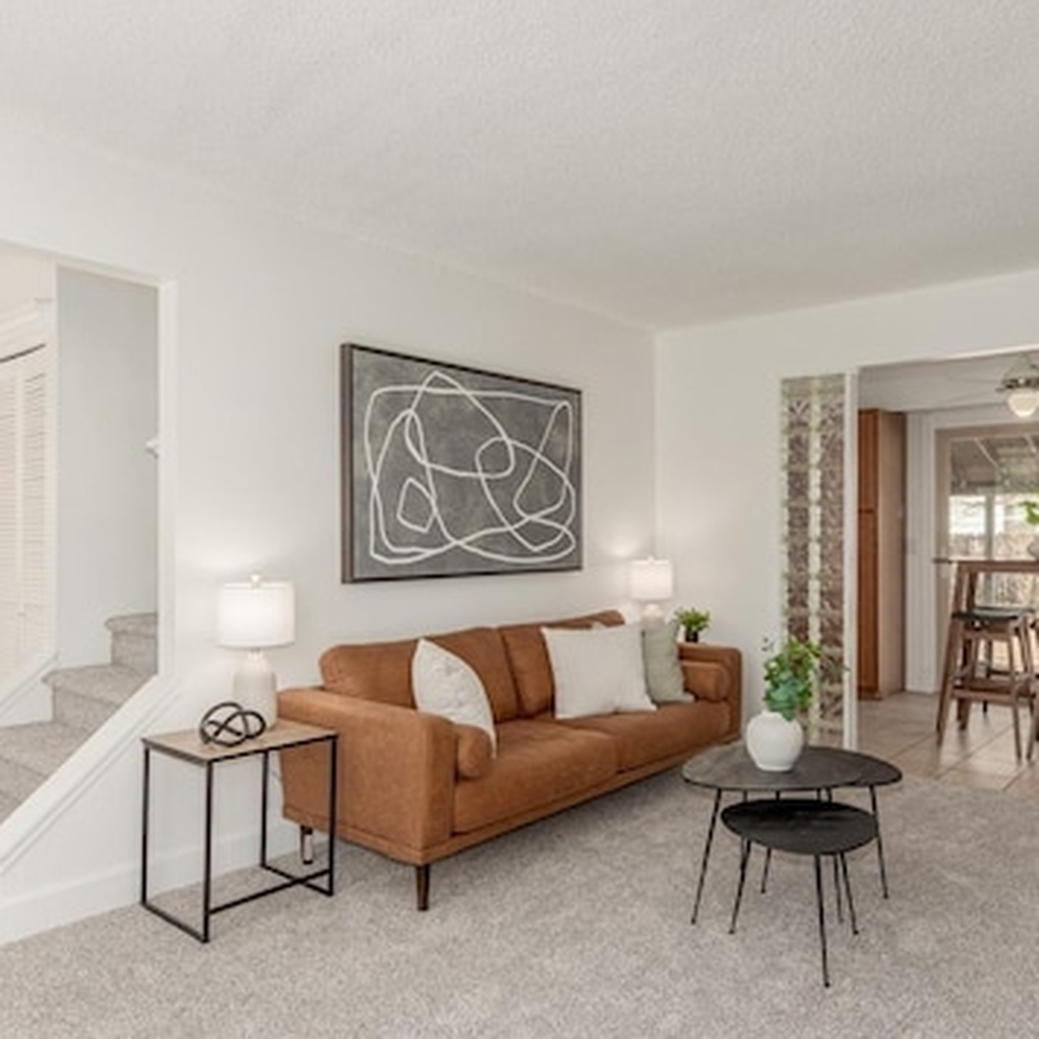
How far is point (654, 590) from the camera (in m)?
5.32
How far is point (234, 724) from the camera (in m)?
3.23
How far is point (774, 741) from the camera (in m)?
3.15
